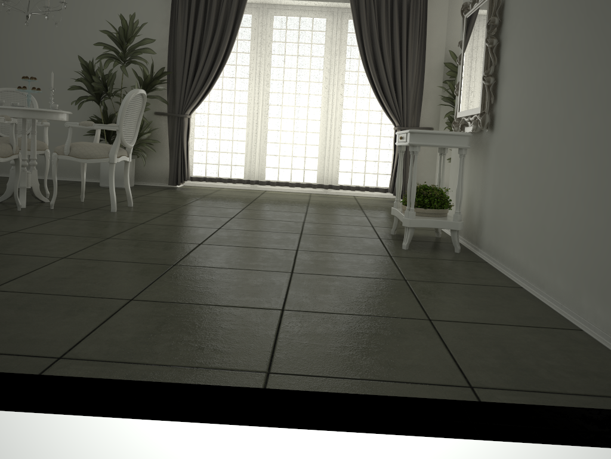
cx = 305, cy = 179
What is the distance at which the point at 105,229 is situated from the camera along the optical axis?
3648 mm

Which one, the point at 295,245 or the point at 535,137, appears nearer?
the point at 535,137

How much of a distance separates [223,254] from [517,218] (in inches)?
65.8

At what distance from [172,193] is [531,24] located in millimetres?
4396

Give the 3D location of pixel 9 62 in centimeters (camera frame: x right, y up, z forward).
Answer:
(-391, 155, 696)

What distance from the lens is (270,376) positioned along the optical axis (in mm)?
1509

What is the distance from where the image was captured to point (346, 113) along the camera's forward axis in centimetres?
685

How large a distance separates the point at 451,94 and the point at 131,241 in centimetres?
449

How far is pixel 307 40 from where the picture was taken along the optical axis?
22.3ft

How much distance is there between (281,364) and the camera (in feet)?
5.23

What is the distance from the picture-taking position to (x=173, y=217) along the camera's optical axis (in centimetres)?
434

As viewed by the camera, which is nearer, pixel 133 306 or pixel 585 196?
pixel 133 306

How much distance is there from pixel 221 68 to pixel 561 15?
4766mm

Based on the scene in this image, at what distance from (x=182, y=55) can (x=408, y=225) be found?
4.27 m

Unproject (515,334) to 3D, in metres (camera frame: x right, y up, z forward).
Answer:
(0.79, -0.58, 1.98)

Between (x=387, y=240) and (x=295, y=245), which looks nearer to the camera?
(x=295, y=245)

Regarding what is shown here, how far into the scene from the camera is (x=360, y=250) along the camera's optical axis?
11.2ft

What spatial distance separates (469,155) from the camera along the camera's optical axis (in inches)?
155

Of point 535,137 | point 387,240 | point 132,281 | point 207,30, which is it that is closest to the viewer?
point 132,281

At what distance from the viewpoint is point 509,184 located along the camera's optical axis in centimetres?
306

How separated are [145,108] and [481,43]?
166 inches

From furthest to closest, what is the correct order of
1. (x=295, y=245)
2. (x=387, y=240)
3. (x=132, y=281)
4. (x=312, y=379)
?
1. (x=387, y=240)
2. (x=295, y=245)
3. (x=132, y=281)
4. (x=312, y=379)

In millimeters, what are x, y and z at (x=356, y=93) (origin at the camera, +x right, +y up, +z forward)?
(658, 1109, 6797)
